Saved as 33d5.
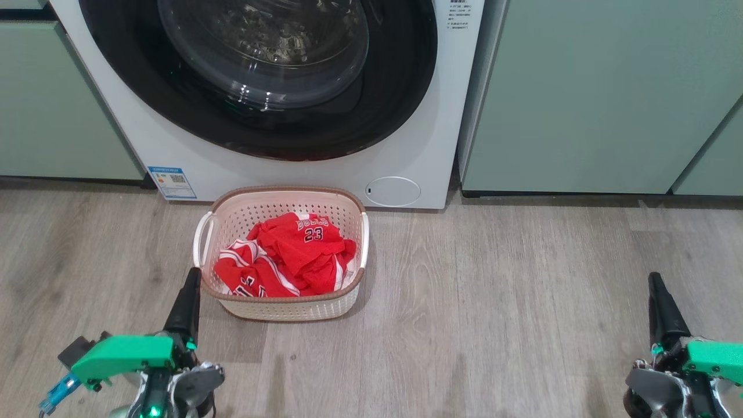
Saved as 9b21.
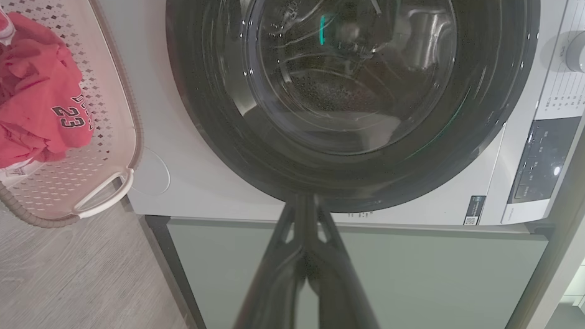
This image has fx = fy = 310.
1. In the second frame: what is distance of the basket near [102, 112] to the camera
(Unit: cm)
51.3 centimeters
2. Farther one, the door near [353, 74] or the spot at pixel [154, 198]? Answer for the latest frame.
the spot at pixel [154, 198]
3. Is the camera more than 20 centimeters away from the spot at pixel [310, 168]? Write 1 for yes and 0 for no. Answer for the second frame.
1
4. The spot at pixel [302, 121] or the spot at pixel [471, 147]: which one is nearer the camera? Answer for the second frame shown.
the spot at pixel [471, 147]
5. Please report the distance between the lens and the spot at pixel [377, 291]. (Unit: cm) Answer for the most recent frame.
69.0 centimeters
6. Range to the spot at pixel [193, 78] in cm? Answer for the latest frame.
46.6 centimeters
